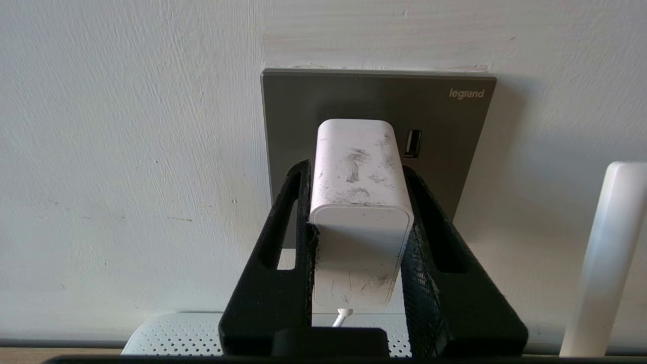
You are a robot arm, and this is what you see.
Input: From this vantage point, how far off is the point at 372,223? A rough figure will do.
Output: 10 cm
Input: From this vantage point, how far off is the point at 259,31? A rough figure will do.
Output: 12 cm
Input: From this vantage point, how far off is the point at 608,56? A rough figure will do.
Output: 13 cm
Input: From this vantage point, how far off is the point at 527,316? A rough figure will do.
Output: 21 cm
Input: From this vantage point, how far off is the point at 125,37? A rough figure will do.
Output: 12 cm
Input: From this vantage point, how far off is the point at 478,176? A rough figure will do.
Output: 15 cm
